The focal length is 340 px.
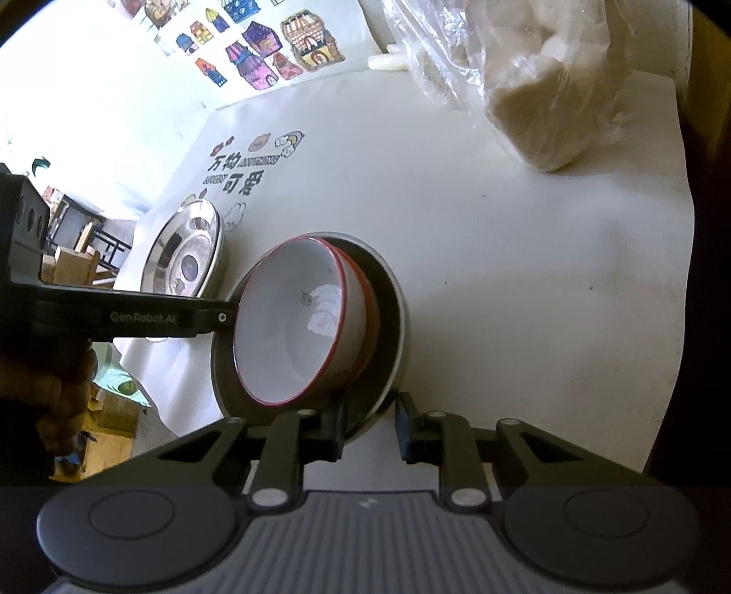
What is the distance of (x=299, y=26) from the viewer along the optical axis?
0.326 m

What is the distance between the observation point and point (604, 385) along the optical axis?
0.149 metres

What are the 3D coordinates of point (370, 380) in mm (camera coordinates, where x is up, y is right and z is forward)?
(-25, 2, 135)

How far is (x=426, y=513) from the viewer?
0.051 metres

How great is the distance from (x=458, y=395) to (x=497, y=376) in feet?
0.083

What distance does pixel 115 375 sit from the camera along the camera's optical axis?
109.1cm

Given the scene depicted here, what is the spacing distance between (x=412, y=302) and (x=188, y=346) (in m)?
0.245

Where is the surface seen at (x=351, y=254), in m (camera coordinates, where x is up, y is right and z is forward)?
(0.029, -0.007, 0.161)

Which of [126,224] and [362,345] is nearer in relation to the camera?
[362,345]

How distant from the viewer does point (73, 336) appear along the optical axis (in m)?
0.107

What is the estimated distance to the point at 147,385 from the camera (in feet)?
1.140

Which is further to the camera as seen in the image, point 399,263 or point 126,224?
point 126,224

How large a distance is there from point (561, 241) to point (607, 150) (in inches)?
3.77

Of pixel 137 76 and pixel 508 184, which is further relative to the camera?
pixel 137 76

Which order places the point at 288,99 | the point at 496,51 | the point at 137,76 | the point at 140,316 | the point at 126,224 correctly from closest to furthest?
the point at 140,316
the point at 496,51
the point at 288,99
the point at 137,76
the point at 126,224

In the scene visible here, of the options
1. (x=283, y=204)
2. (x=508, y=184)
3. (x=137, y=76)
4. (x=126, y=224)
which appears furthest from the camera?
(x=126, y=224)

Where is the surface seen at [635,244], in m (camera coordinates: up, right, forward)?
(0.045, 0.168, 0.160)

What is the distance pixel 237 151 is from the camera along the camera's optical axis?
439 millimetres

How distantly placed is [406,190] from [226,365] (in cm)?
19.0

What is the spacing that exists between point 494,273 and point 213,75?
2.014 ft

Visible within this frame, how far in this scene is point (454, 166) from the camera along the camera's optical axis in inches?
9.77

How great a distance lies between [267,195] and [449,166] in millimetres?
203

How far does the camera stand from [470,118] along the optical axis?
25.8 centimetres
